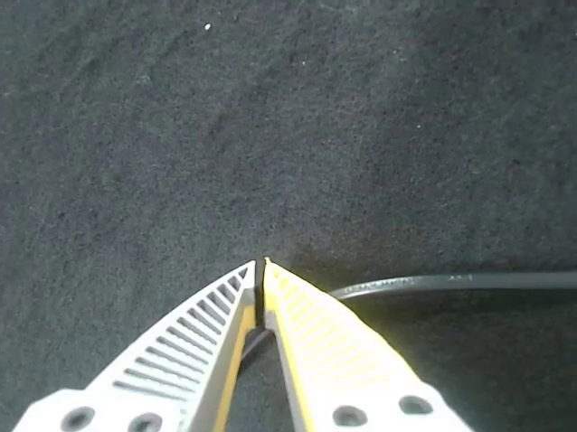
distance from camera to the point at (x=107, y=191)? Report lengths in cm. Just the number.

15.2

How far from the camera would you say the black cloth tabletop seen at (x=180, y=117) is? Report lengths in cm. Just the number.

14.4

Tell me how far into the scene the point at (x=346, y=107) sits, measured from the camera. Report lengths in cm. Just the number.

12.9

How far back from the lens is the point at (x=178, y=87)? Report lengths in cm. Just the number.

14.5

Where along the depth axis is the point at (x=409, y=140), counting from the camera? Report lengths in cm. Just the number.

12.5

